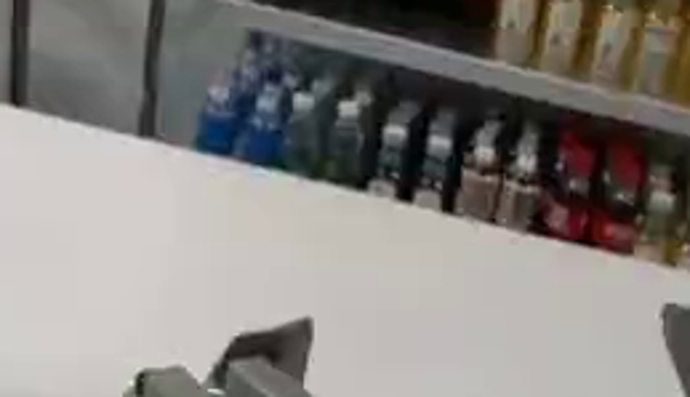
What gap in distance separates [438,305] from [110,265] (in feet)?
0.61

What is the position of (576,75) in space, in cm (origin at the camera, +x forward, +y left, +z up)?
(130.6, -35.4, 18.6)

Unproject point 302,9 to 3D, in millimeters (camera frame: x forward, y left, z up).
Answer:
(1361, 62, 290)

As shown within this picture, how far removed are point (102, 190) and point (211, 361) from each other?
0.639 ft

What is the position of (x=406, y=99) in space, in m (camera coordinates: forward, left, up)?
(1.558, -0.112, 0.175)

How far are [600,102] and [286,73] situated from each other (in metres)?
0.57

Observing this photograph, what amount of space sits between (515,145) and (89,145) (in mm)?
910

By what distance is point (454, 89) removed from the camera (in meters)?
1.57

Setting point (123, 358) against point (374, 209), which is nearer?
point (123, 358)

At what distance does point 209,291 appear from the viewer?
1.662ft

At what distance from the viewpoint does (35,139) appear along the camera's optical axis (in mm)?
655

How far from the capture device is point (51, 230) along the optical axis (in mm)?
546

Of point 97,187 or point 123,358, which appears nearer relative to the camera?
point 123,358

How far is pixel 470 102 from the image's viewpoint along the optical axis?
157.3cm

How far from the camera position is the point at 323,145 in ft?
4.74

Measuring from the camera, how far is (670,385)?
48.0cm

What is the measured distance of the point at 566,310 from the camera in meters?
0.54

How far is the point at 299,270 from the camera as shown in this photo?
21.29 inches

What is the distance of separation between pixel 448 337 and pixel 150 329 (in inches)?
6.24

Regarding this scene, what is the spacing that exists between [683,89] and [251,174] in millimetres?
862
